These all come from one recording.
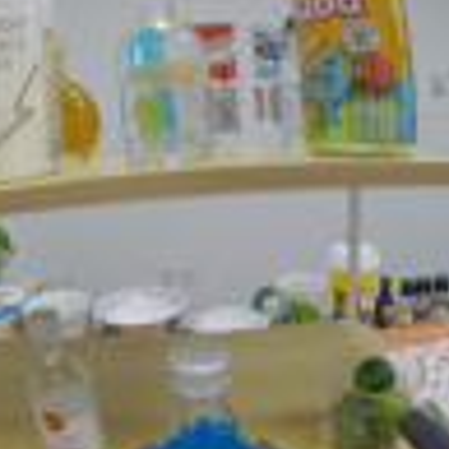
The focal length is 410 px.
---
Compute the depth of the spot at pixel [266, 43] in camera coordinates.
Estimated at 6.2 ft.
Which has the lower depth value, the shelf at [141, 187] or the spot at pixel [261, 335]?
It's the shelf at [141, 187].
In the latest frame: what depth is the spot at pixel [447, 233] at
Estimated at 7.2 ft.
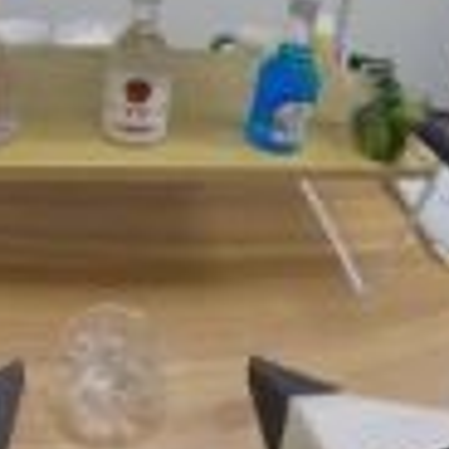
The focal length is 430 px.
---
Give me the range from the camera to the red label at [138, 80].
I'd say 0.7 ft.
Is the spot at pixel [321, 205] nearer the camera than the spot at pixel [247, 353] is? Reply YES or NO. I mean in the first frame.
NO
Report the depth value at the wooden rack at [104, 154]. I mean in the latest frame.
The wooden rack at [104, 154] sits about 0.8 ft away.
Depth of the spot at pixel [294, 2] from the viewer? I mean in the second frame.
Looks like 0.7 ft.
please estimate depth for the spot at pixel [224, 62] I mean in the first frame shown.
Roughly 6.2 ft from the viewpoint.
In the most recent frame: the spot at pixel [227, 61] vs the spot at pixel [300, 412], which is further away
The spot at pixel [227, 61], by depth.
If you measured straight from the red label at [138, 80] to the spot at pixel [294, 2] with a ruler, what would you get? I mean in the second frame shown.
About 0.3 ft, straight-line.
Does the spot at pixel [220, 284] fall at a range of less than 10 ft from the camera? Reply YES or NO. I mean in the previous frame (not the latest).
YES
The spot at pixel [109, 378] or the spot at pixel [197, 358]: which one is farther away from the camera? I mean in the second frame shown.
Farther: the spot at pixel [197, 358]
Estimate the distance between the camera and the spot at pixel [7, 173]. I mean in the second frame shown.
Somewhere near 0.7 ft.
